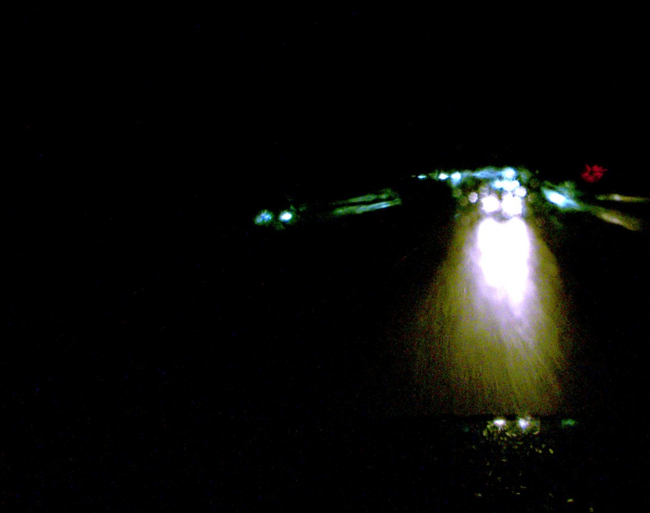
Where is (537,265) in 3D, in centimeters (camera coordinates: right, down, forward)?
(416, 24, 844)

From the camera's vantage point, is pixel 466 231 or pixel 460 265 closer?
pixel 460 265

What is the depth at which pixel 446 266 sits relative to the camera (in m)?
9.31

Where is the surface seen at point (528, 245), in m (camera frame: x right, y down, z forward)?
(5.14, -0.19, 10.86)

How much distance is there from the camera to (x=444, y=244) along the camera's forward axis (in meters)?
12.1

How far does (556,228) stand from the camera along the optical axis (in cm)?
1444

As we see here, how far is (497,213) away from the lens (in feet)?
68.6

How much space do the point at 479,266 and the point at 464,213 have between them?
14.2 meters

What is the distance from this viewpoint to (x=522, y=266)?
27.6ft

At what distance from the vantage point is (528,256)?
374 inches

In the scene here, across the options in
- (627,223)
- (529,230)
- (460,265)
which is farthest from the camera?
(529,230)

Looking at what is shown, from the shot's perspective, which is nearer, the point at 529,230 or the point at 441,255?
the point at 441,255

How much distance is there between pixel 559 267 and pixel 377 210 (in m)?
16.7

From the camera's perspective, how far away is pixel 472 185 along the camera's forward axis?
2236 inches

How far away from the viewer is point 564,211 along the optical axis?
19572mm

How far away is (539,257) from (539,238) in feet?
11.2

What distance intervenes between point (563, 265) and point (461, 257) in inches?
93.8

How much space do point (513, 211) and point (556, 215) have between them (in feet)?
9.41

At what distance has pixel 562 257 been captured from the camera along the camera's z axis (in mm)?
9131

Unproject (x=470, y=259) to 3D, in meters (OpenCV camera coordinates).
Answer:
(3.11, 0.11, 9.54)

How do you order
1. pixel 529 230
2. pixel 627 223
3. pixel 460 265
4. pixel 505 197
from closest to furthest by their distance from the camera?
pixel 460 265
pixel 627 223
pixel 529 230
pixel 505 197

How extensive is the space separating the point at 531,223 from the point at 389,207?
387 inches
